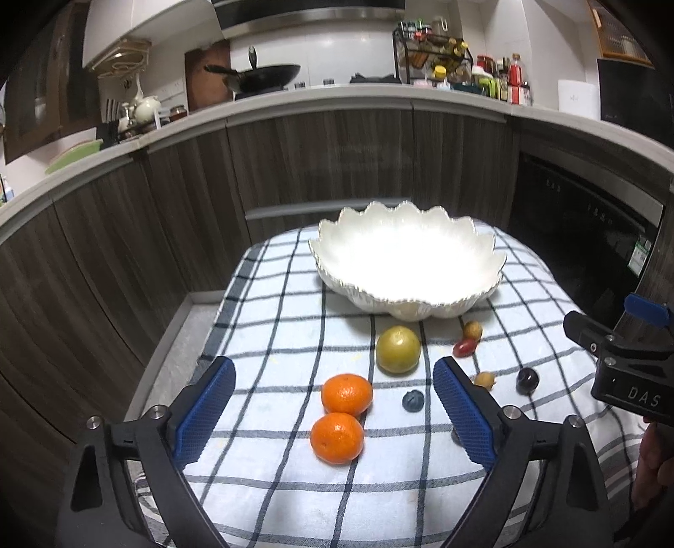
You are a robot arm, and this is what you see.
Let me know the depth of pixel (237, 146).
70.8 centimeters.
Measure how far pixel (187, 381) and pixel (237, 146) are from each other.
About 84.2 centimeters.
Judging from the image, how far is pixel (527, 233) from pixel (406, 284)?
Best guess: 68.4 centimeters.
Depth check: is pixel (406, 284) in front of pixel (444, 181) from the camera's point of view? Reply YES or NO.
YES
Is pixel (185, 198) nearer than 190 centimeters to the camera or not? Reply YES or NO.
YES
